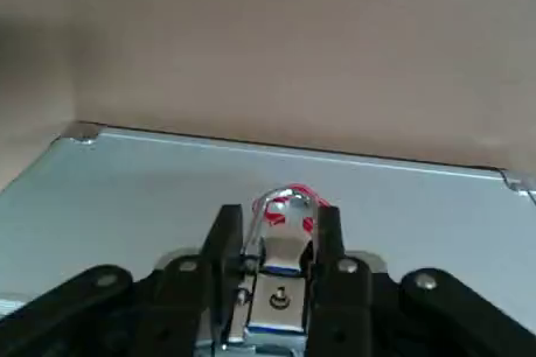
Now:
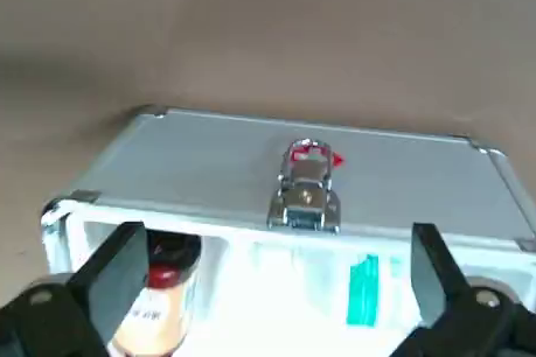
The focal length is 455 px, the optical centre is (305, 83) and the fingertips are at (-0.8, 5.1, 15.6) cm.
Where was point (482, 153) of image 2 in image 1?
[523, 196]
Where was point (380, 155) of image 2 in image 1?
[384, 202]
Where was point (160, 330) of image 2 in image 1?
out of view
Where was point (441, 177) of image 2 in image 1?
[474, 238]
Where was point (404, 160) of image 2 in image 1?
[419, 208]
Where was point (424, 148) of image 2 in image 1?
[444, 188]
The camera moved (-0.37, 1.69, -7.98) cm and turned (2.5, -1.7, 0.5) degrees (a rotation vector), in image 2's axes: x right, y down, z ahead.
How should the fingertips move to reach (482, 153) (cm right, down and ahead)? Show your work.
In image 1: (523, 196)
Lens distortion: small
Without the rotation = (523, 196) rotated by (-2.5, 1.7, -0.5) degrees = (544, 217)
Shift in y = 217 - 153 = 64 px
Pixels from centre = 217 - 83 = 134 px
Depth = (focal length · move down - pixels from centre · move ahead) / shift = (455 · 1.69 - 134 · (-7.98)) / 64 = (768.95 - (-1069.32)) / 64 = 1838.27 / 64 = 28.7 cm
Right of the camera = (x - centre x) · depth / focal length = (482 - 305) · 28.7 / 455 = 11.2 cm
Down from the camera = (y - centre y) · depth / focal length = (153 - 83) · 28.7 / 455 = 4.4 cm
Offset = (right, down, depth) - fingertips = (11.2, 4.4, 28.7) - (-0.8, 5.1, 15.6) = (12.0, -0.7, 13.1) cm
Would closing now pinch that exact spot? no
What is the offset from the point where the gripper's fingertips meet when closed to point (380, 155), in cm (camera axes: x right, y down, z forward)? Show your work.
In image 1: (384, 202)
Lens distortion: small
Without the rotation = (384, 202) rotated by (-2.5, 1.7, -0.5) degrees = (400, 223)
Shift in y = 223 - 155 = 68 px
Pixels from centre = 223 - 83 = 140 px
Depth = (focal length · move down - pixels from centre · move ahead) / shift = (455 · 1.69 - 140 · (-7.98)) / 68 = (768.95 - (-1117.2)) / 68 = 1886.15 / 68 = 27.7 cm
Right of the camera = (x - centre x) · depth / focal length = (380 - 305) · 27.7 / 455 = 4.6 cm
Down from the camera = (y - centre y) · depth / focal length = (155 - 83) · 27.7 / 455 = 4.4 cm
Offset = (right, down, depth) - fingertips = (4.6, 4.4, 27.7) - (-0.8, 5.1, 15.6) = (5.4, -0.7, 12.1) cm
Would closing now pinch that exact spot? no
